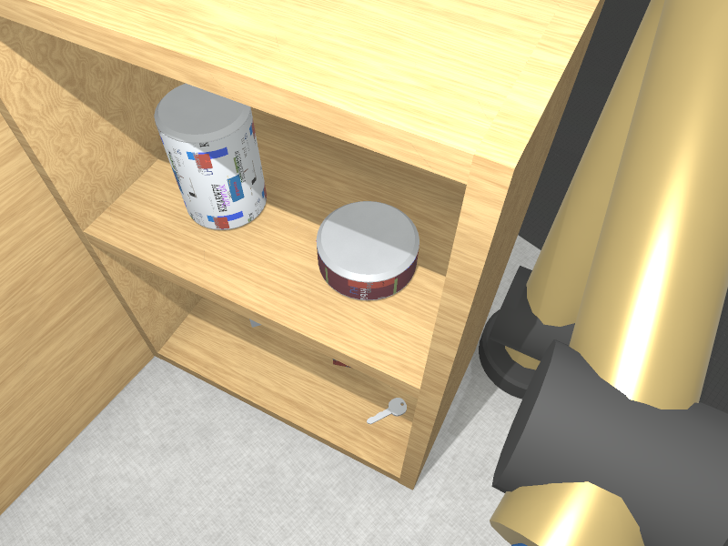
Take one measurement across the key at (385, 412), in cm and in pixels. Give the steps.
Real size ≈ 4.9 cm
Edges: (366, 422), (404, 403)
Size in the image = √((404 - 366)² + (422 - 403)²) = 42 px
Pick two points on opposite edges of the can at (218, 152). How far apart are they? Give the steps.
Real size ≈ 7.2 cm
Edges: (172, 169), (256, 139)
Size in the image = √((256 - 172)² + (169 - 139)²) = 89 px
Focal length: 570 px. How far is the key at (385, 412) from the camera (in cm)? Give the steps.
Distance = focal length × real size / size in the image = 570 × 4.9 / 42 = 66.5 cm
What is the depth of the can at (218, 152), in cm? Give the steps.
Distance = focal length × real size / size in the image = 570 × 7.2 / 89 = 46.1 cm
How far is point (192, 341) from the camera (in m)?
0.708
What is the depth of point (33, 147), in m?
0.428
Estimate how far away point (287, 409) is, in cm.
65.8
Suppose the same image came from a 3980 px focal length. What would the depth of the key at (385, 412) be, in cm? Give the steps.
Distance = focal length × real size / size in the image = 3980 × 4.9 / 42 = 464.3 cm
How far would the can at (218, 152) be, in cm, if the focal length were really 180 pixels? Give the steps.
Distance = focal length × real size / size in the image = 180 × 7.2 / 89 = 14.6 cm
